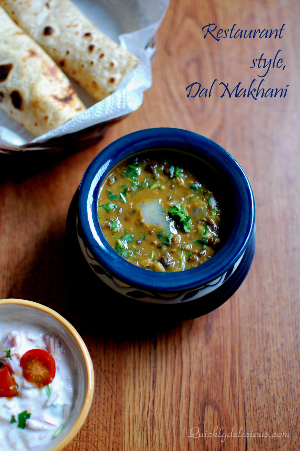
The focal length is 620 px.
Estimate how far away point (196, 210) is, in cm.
42.3
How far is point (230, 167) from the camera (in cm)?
41.2
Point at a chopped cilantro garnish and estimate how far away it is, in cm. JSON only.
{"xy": [181, 216], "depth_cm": 41.6}
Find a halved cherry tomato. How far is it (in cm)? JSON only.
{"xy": [38, 367], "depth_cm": 39.2}
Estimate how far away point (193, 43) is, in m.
0.538
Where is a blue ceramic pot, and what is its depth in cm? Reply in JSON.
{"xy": [227, 201], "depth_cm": 42.1}
